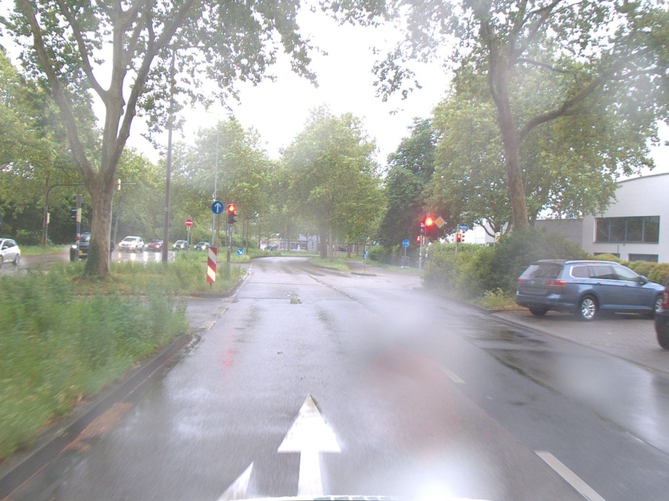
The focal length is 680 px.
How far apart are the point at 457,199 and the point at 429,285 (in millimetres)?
32679

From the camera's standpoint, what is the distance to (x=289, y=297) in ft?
65.6

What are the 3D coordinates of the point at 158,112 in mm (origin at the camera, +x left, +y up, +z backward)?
(6320, 4711, -24155)

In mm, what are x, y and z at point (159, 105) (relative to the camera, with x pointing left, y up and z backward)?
(6292, 4996, -24225)

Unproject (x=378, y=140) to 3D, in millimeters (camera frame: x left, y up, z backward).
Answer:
(-4412, 10498, -67469)

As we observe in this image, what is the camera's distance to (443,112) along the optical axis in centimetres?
5985

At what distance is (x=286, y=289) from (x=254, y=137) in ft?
189

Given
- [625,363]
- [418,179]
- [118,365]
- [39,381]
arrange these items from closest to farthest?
[39,381], [118,365], [625,363], [418,179]

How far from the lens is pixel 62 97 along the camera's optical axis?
20786 mm

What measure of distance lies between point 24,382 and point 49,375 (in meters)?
0.22

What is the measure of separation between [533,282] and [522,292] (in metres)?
0.39

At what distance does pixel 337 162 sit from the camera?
61.4 m

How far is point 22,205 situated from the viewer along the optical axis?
5411 centimetres

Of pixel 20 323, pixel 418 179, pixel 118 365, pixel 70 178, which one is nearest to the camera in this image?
pixel 118 365

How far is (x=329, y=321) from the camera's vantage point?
1423cm

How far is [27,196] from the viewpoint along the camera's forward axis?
53.9m

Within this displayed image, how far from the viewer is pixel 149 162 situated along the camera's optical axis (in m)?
77.1

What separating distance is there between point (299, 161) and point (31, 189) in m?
22.8

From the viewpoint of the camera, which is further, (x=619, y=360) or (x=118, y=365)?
(x=619, y=360)

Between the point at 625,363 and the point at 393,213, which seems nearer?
the point at 625,363

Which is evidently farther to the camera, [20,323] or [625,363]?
[625,363]

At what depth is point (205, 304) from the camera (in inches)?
701

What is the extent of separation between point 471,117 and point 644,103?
3519cm
